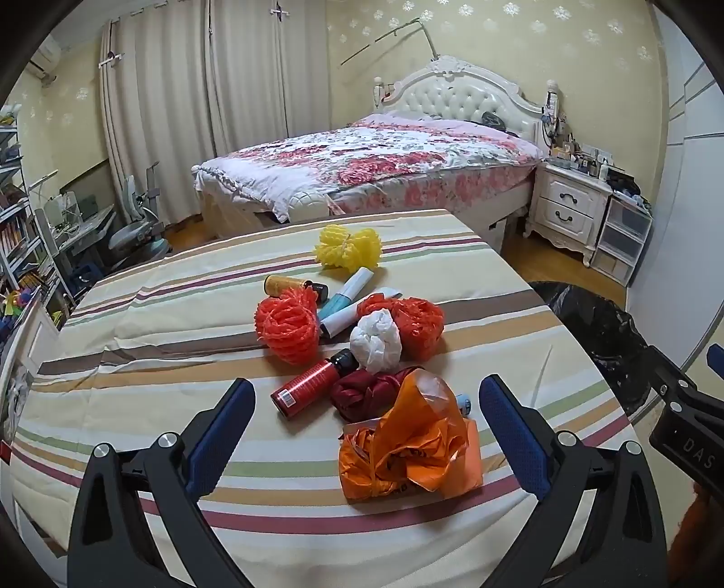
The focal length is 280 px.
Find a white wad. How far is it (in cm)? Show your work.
Location: (376, 342)
Edges: (368, 314), (382, 372)
Size in pixels = √((382 − 368)² + (372 − 314)²) = 60 px
Actual size ≈ 4.2 cm
Depth = focal length × actual size ÷ size in pixels = 280 × 4.2 ÷ 60 = 19.6 cm
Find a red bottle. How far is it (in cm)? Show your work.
Location: (312, 385)
Edges: (307, 370), (324, 393)
Size in pixels = √((324 − 307)² + (393 − 370)²) = 29 px
Actual size ≈ 2.0 cm
Depth = focal length × actual size ÷ size in pixels = 280 × 2.0 ÷ 29 = 19.3 cm
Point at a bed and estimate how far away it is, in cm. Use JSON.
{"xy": [362, 168], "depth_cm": 72.4}
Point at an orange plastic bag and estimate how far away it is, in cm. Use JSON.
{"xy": [407, 452], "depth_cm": 12.8}
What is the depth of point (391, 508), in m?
0.133
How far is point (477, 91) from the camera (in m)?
1.603
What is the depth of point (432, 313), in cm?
21.1
